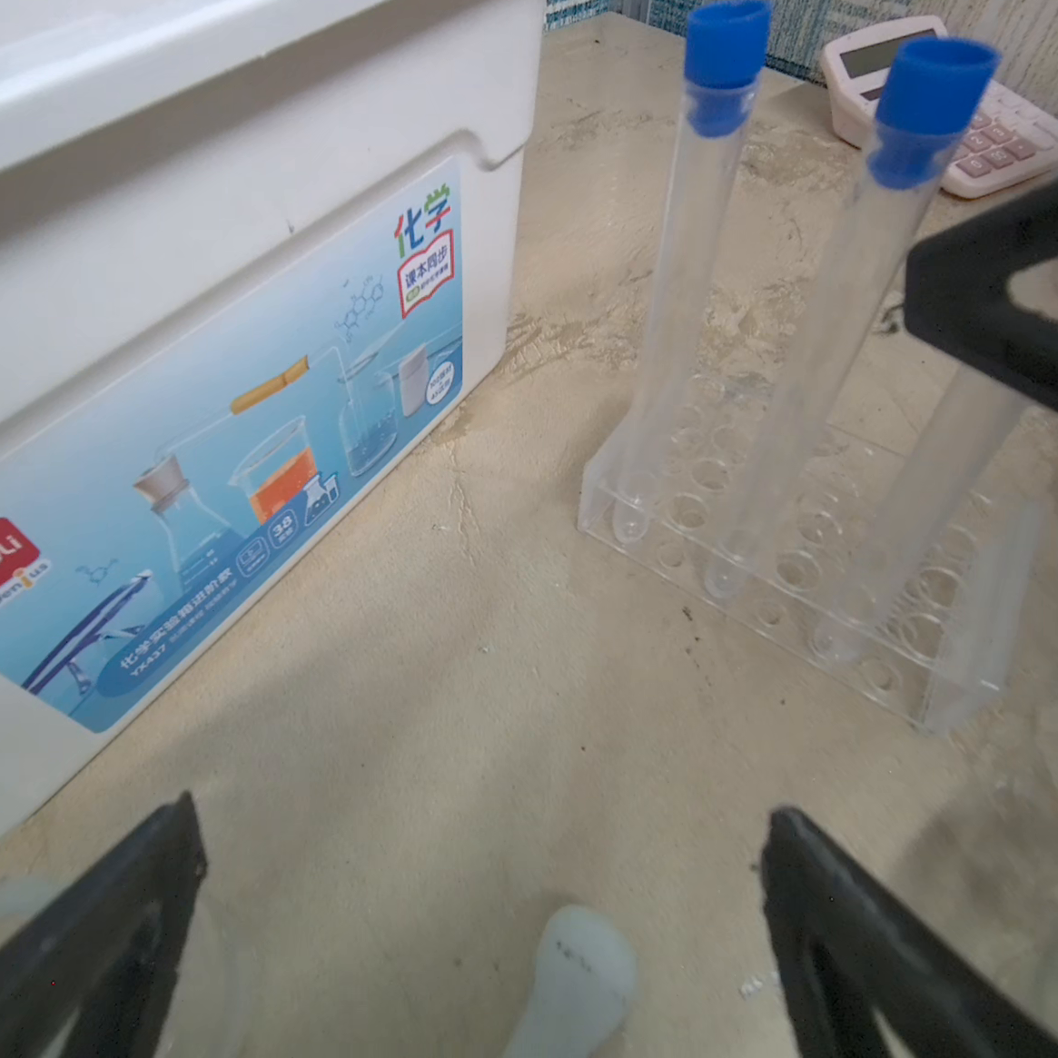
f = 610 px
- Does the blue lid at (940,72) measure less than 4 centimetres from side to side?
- yep
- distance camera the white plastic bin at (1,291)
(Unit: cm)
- 10.9 centimetres
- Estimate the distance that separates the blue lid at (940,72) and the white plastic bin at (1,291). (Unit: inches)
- 6.5 inches
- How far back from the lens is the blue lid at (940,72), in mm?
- 101 millimetres
